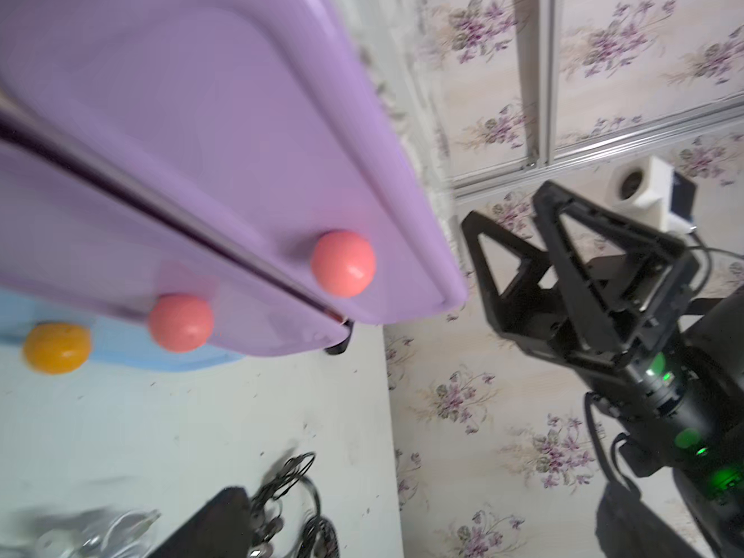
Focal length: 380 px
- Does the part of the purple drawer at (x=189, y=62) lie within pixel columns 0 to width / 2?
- yes
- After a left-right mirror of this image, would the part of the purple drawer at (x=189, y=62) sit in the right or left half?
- right
